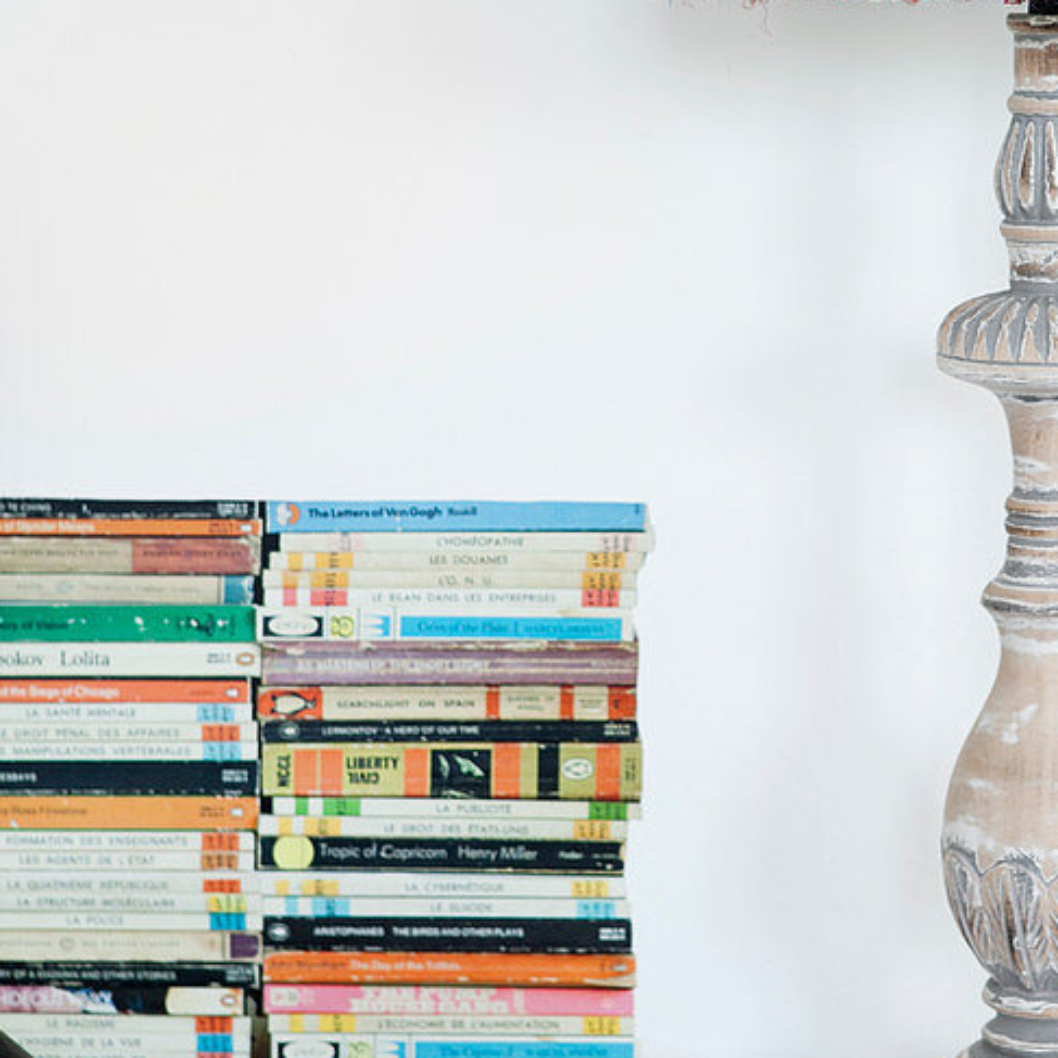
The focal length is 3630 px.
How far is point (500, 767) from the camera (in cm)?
176.8
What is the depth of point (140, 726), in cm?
177.8
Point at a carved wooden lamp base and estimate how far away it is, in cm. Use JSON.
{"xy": [1048, 767], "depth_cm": 159.9}
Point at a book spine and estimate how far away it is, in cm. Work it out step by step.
Position in the image: (457, 513)
Edges: (266, 513), (644, 513)
Size in pixels = 644 - 266 = 378 px
True size: about 18.4 cm
Distance from the camera = focal length * true size / size in pixels = 3630 * 18.4 / 378 = 176.7 cm
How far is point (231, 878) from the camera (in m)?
1.781
